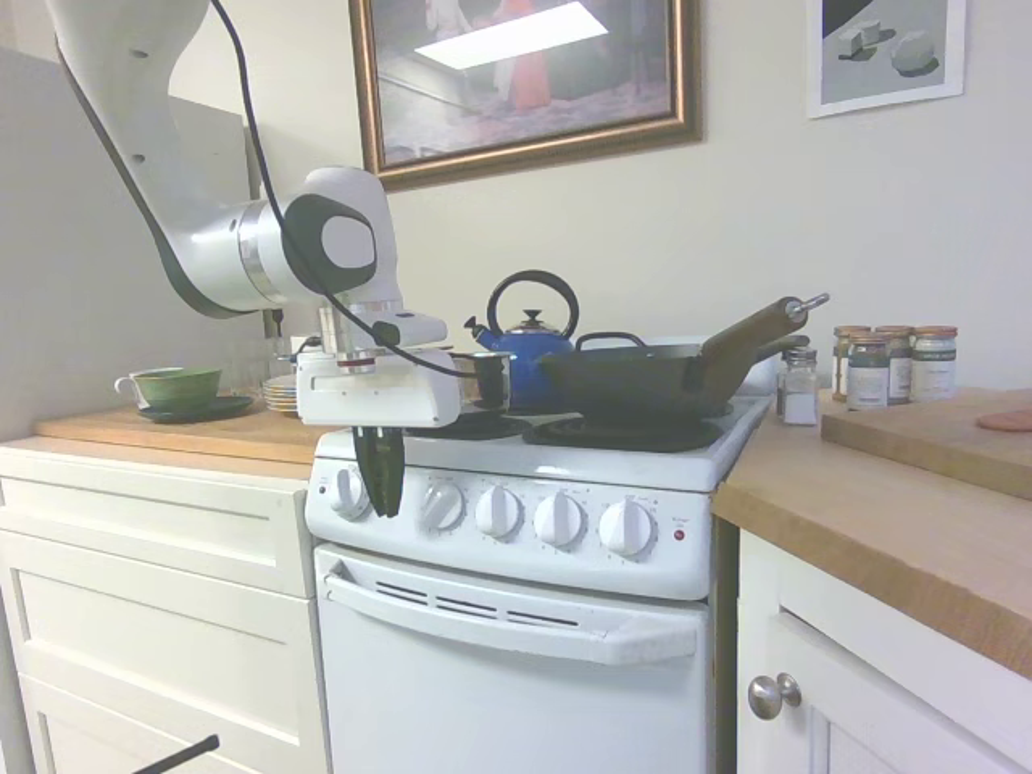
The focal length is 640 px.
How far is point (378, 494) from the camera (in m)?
0.672
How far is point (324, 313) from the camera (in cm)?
62.3
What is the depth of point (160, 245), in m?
0.558
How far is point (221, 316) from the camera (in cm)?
59.8
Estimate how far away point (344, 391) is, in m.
0.662
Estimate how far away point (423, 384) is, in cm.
60.1
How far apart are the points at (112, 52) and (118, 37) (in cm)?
1.6
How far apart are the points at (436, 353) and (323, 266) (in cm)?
13.7
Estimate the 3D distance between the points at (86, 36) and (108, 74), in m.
0.028
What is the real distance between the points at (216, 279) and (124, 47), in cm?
18.0
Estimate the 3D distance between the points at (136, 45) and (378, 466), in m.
0.405
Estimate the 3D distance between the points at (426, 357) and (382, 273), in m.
0.098
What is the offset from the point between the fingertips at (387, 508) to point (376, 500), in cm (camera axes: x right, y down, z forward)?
-1.0, -1.0, -0.9
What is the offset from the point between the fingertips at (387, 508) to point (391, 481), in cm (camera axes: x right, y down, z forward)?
0.7, -3.2, -1.7
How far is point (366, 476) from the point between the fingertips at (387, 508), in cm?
4.2
